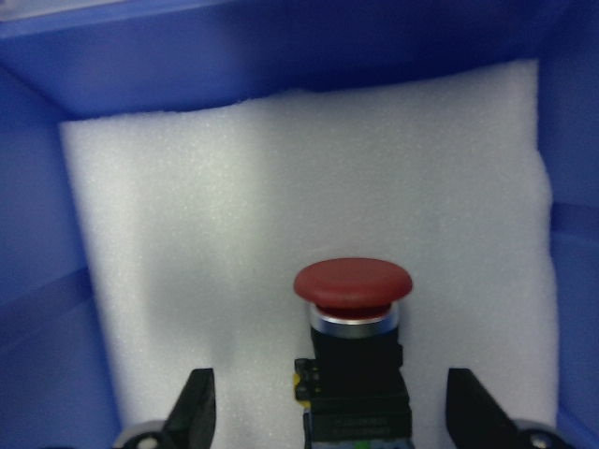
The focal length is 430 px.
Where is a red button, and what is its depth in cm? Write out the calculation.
Location: (354, 287)
Opposite edges: (294, 288), (411, 288)
Size in the image = 411 − 294 = 117 px
Actual size ≈ 3.7 cm
Depth = focal length × actual size ÷ size in the image = 430 × 3.7 ÷ 117 = 13.6 cm
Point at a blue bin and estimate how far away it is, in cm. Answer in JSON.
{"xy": [136, 55], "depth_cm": 13.0}
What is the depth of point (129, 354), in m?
0.167
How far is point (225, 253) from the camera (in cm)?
16.2
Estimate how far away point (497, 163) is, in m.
0.158
